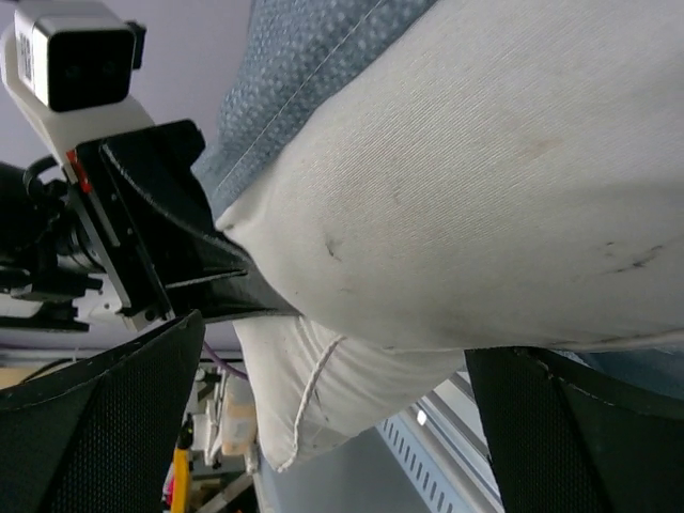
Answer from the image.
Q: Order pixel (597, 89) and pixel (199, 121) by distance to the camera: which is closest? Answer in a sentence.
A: I'd say pixel (597, 89).
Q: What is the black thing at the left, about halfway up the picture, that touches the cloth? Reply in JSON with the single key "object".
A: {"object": "robot gripper"}
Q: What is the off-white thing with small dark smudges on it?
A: A piece of fabric
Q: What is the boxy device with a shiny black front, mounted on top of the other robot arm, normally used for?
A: Capturing images
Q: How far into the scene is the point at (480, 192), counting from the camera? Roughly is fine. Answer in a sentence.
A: It's 0.07 m away.
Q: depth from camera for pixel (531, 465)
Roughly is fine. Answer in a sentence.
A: Its depth is about 0.10 m.
